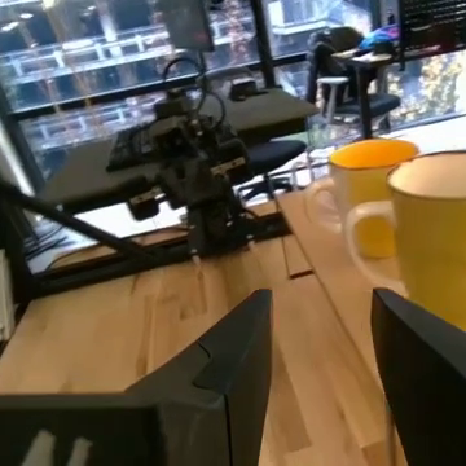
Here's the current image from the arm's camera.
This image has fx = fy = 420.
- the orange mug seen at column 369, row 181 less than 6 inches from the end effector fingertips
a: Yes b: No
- b
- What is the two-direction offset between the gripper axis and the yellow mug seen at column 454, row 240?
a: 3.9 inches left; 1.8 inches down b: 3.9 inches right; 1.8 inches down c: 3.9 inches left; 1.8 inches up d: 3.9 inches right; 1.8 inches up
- b
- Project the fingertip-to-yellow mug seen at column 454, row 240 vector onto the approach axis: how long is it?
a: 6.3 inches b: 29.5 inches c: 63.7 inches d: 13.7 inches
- a
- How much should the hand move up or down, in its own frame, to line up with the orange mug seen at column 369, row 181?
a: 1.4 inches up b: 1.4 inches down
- b
